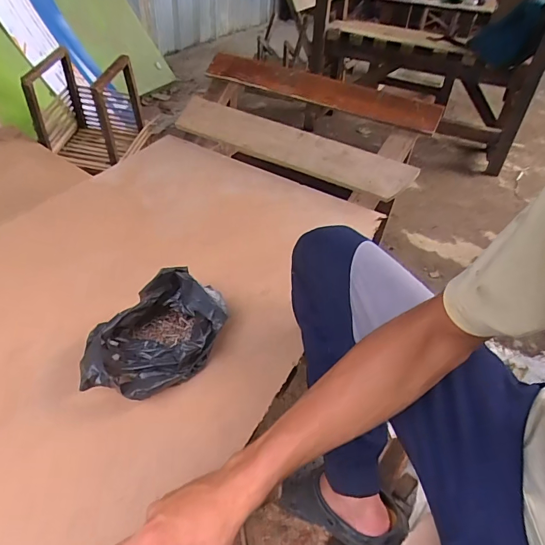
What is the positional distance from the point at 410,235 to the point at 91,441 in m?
1.282

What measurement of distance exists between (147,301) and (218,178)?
47.5 cm

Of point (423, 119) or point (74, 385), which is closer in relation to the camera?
point (74, 385)

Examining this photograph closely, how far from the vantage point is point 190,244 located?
32.59 inches

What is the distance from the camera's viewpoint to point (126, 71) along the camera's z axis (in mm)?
1384

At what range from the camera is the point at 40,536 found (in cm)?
45.9

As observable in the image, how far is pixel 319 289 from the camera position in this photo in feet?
1.869

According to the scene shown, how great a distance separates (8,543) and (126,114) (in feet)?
4.749

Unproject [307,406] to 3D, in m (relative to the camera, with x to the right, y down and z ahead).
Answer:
(0.033, 0.125, 0.386)

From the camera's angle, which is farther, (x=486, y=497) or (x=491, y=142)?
(x=491, y=142)

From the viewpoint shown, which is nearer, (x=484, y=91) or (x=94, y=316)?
(x=94, y=316)

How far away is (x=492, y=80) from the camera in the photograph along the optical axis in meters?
1.966

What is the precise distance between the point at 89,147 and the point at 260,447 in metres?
1.545

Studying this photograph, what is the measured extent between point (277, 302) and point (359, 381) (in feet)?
1.125

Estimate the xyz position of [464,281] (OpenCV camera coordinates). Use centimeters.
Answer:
(16.9, 0.8, 36.4)

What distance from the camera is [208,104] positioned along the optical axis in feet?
3.560

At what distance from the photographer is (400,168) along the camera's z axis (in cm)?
99.4

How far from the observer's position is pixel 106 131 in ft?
4.771

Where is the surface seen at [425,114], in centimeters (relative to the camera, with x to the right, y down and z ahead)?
(37.6, -39.0, 102.0)

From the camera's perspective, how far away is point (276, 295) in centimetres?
72.9

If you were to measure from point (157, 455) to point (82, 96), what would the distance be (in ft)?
4.659

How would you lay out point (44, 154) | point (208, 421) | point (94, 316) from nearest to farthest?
point (208, 421)
point (94, 316)
point (44, 154)

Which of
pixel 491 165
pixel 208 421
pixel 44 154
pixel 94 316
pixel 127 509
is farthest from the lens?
pixel 491 165
